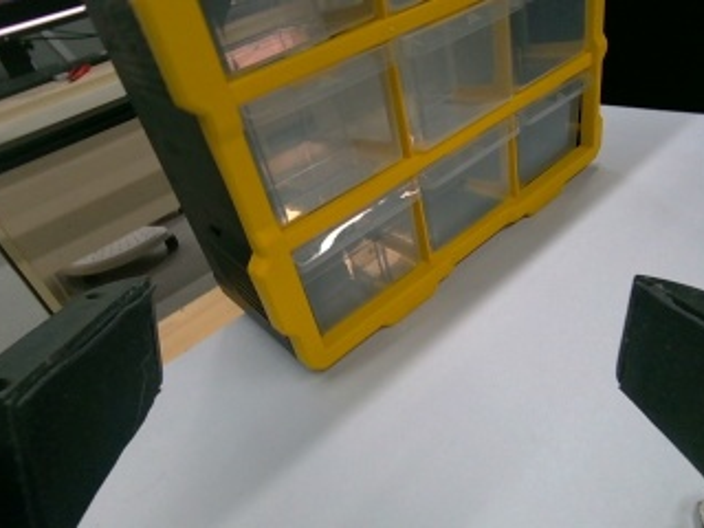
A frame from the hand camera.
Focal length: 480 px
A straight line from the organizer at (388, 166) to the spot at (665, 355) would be two hundred seventy-eight millimetres long.
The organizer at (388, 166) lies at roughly three hundred forty-three millimetres from the camera.
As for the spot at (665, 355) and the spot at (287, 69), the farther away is the spot at (287, 69).
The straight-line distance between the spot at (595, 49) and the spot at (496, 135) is one hundred fifty-two millimetres.
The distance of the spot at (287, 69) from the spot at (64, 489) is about two hundred forty-five millimetres.
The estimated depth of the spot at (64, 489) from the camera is sixty-two millimetres.
